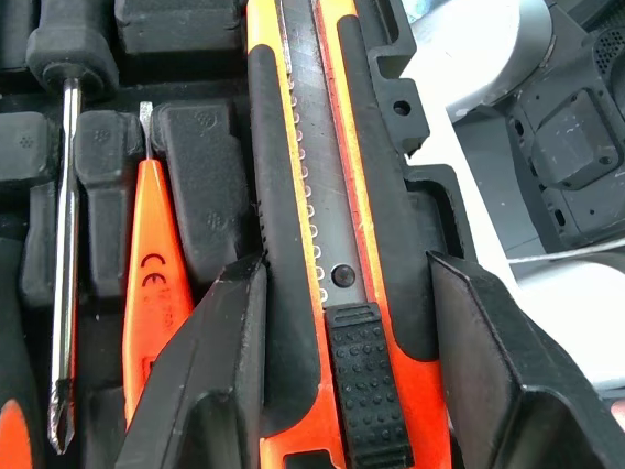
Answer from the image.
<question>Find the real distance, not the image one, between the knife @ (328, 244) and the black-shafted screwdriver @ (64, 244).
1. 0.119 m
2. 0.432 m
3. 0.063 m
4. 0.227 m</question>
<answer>3. 0.063 m</answer>
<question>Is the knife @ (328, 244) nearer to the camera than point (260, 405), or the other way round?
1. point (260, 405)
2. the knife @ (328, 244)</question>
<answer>1. point (260, 405)</answer>
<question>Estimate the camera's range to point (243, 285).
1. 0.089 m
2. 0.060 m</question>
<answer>1. 0.089 m</answer>
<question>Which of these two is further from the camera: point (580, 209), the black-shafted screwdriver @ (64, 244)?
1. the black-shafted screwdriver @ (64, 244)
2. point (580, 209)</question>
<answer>2. point (580, 209)</answer>
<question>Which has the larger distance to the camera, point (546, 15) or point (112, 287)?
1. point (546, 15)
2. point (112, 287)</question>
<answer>1. point (546, 15)</answer>
